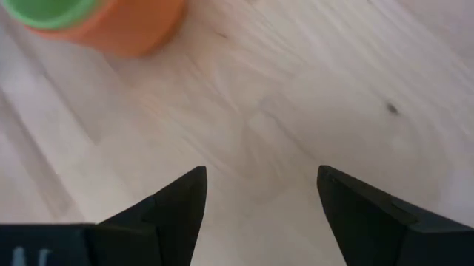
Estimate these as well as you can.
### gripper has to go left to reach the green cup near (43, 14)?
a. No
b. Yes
b.

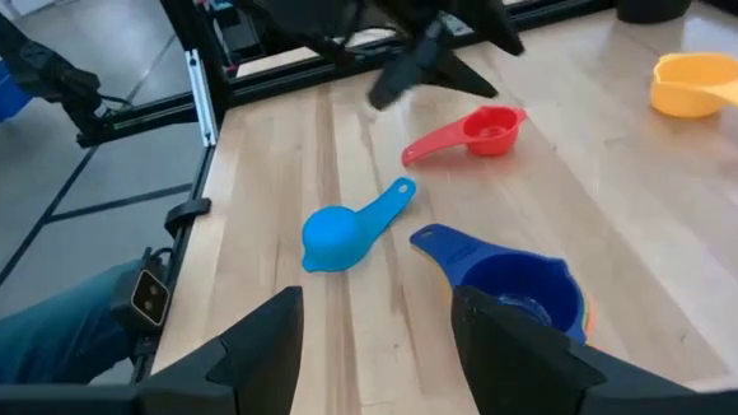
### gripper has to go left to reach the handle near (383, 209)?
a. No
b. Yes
a.

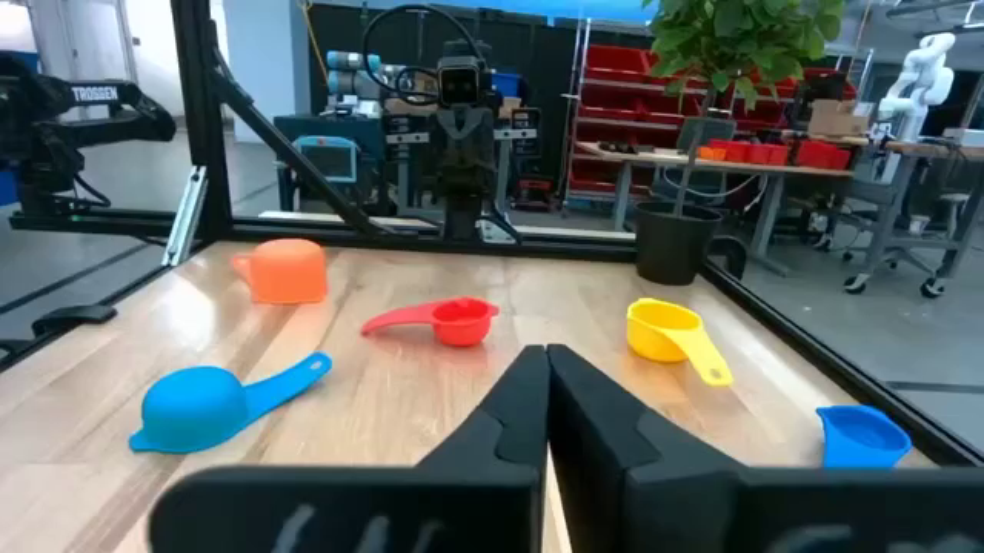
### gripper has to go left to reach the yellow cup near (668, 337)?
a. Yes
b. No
b.

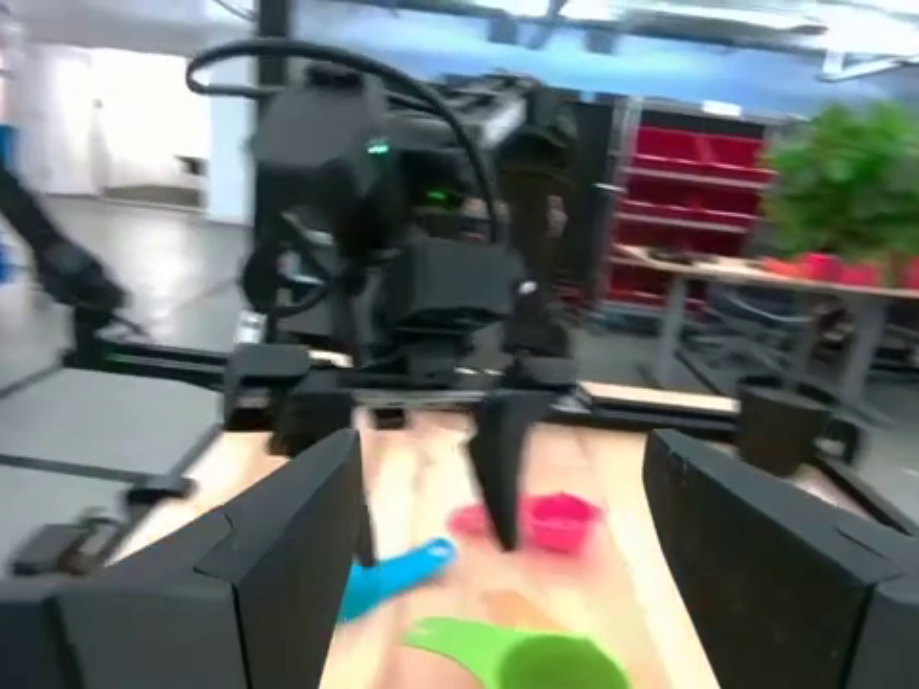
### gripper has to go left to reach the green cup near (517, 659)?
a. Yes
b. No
b.

